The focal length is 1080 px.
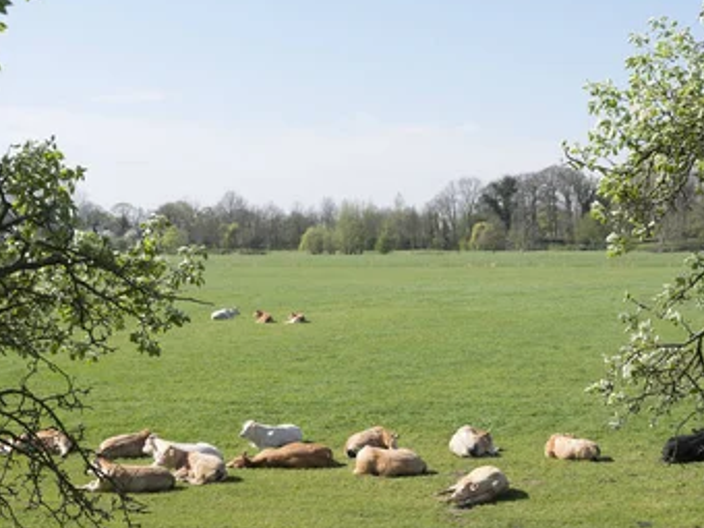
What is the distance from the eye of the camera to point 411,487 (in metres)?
18.2

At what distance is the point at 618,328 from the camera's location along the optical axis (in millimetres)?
39823

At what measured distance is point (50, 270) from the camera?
9574mm

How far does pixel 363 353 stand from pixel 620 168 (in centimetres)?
2453

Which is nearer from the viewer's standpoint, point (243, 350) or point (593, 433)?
point (593, 433)

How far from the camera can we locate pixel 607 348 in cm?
3424

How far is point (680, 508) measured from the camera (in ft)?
53.5

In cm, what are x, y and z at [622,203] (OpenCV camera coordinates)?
(297, -66, 1173)

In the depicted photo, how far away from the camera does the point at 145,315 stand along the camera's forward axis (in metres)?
9.90

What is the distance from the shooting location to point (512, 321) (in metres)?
44.3

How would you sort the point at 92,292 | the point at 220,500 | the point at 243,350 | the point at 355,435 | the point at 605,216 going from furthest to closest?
the point at 243,350 > the point at 355,435 > the point at 220,500 > the point at 605,216 > the point at 92,292

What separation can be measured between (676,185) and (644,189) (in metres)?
0.39

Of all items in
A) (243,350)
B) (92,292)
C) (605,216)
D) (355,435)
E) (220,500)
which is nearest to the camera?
(92,292)

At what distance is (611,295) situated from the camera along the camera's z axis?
55712mm

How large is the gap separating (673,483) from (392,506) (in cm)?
492

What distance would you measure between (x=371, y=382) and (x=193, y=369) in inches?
238

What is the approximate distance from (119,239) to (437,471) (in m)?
10.2

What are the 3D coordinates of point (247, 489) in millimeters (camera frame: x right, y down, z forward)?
(-1791, 3880, 18566)

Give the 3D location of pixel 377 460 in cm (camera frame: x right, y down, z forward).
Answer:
(47, 355, 1937)

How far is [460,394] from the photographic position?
89.5 ft

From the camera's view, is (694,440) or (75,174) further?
(694,440)

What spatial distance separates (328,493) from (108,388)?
1285 cm
